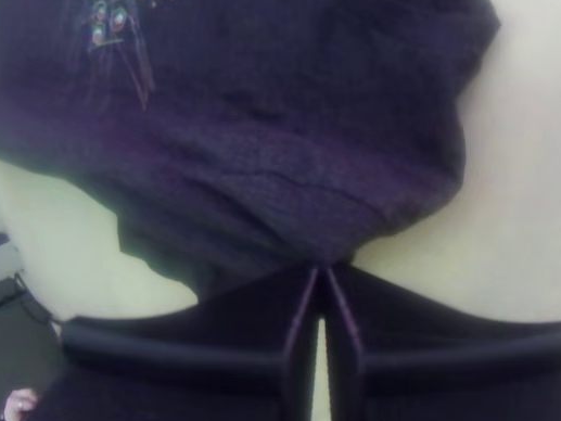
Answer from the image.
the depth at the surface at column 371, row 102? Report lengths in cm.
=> Maybe 17.3 cm.
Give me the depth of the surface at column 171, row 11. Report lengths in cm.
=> Its depth is about 21.9 cm.
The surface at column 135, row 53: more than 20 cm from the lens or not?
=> yes
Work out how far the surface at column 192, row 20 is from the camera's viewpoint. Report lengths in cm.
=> It's 21.4 cm away.
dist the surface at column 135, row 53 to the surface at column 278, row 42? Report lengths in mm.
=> The distance is about 128 mm.
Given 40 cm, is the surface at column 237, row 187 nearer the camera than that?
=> yes
